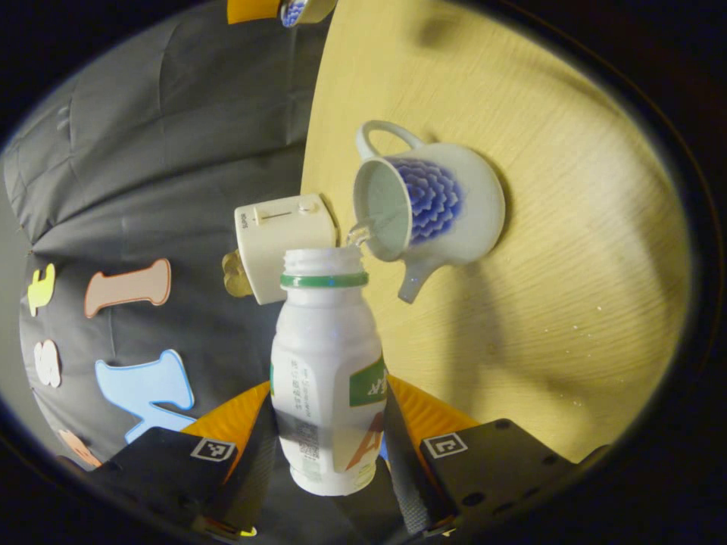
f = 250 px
Input: Need depth of the point at column 440, row 223 from the camera. A rough figure will do.
Output: Somewhere near 0.12m.
Input: Need depth of the point at column 354, row 356 from the camera. A rough figure will do.
Output: About 0.09m.
Input: I'd like the distance from the camera to the point at column 280, row 377. A rough figure will do.
Output: Around 0.09m.
Input: Estimate depth: the point at column 422, row 346. A rough figure will do.
Output: Roughly 0.26m.
Input: Estimate the real-world distance between the point at column 319, row 121 and the point at column 422, row 346. A rough figure will do.
Output: 0.41m
Input: The point at column 260, row 176 vs the point at column 319, row 121: is the first one nearer the camera?
Output: nope
